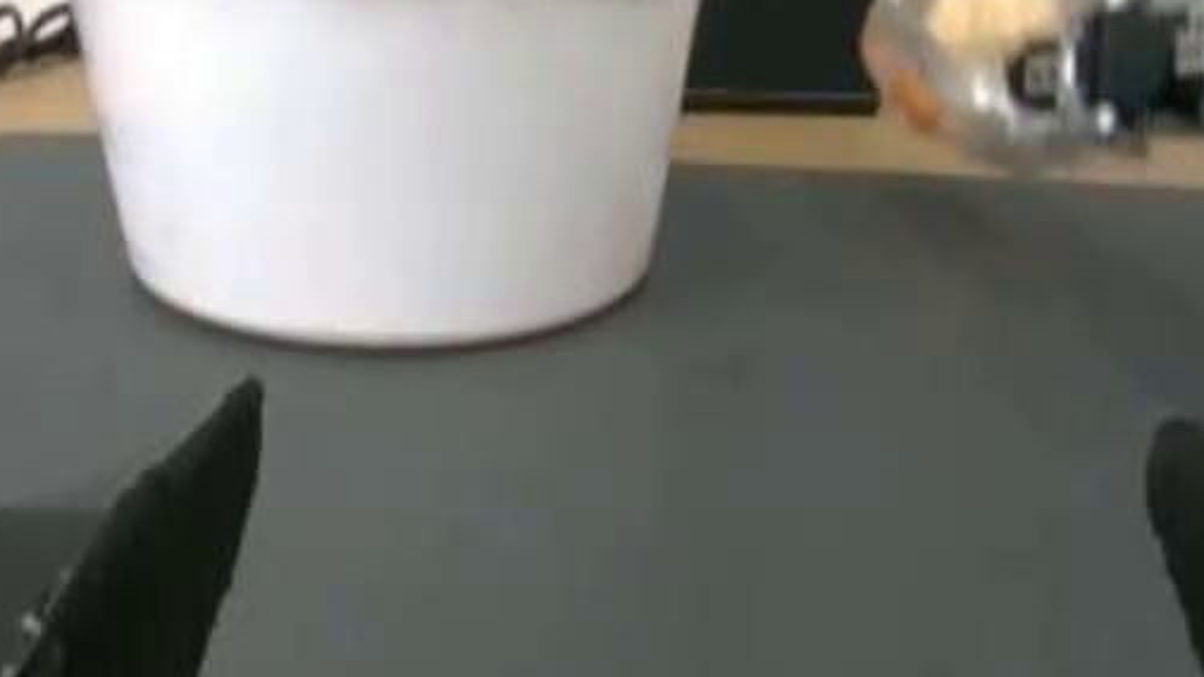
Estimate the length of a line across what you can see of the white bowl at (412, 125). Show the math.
Real size ≈ 18.7 cm
Opposite edges: (101, 125), (673, 125)
Apparent size = 673 - 101 = 572 px
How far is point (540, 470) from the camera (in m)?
0.320
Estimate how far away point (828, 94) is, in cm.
70.4
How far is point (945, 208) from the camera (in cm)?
53.9
